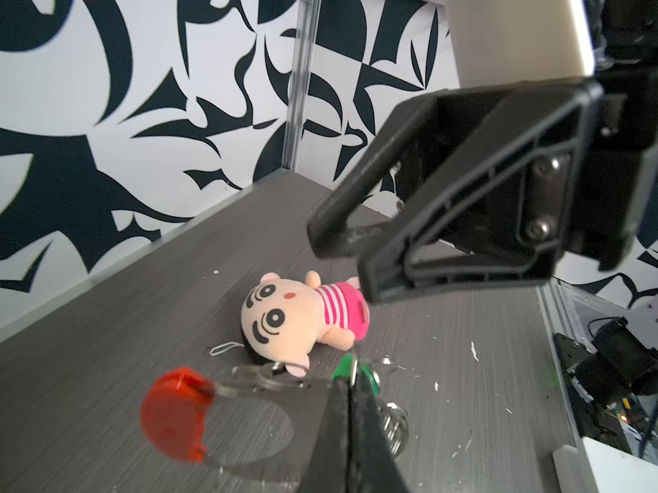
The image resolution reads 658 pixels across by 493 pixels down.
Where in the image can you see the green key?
[343, 369]

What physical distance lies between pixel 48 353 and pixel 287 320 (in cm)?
27.5

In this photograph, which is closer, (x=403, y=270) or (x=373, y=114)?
(x=403, y=270)

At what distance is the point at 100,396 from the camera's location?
0.327 meters

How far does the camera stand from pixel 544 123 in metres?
0.073

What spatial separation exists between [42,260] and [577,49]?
54.7cm

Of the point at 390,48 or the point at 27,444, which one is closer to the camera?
the point at 27,444

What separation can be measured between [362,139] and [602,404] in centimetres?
69.0

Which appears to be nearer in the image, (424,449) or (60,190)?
(424,449)

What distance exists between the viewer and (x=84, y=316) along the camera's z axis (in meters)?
0.386

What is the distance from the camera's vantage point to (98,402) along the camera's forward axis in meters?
0.322

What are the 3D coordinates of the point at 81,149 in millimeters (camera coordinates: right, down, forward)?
(-313, -116, 372)

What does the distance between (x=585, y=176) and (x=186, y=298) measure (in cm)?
46.7

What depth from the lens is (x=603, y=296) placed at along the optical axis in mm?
666

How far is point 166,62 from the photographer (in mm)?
418

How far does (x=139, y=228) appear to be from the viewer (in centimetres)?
49.3

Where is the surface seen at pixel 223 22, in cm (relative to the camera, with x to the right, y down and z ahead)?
(-17.8, -35.6, 46.9)

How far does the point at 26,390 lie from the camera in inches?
12.60
